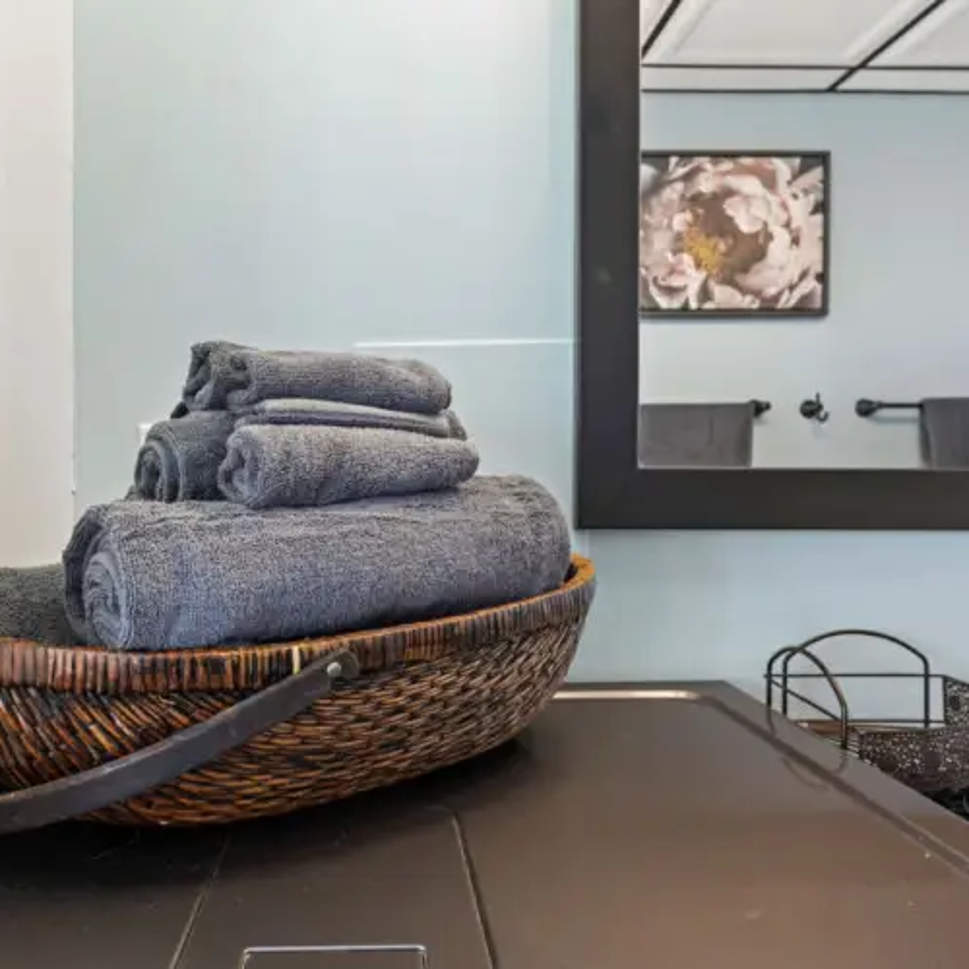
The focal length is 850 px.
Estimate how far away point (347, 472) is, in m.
0.55
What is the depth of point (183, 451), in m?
0.59
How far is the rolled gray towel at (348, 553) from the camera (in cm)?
50.0
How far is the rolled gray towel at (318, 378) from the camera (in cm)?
61.5
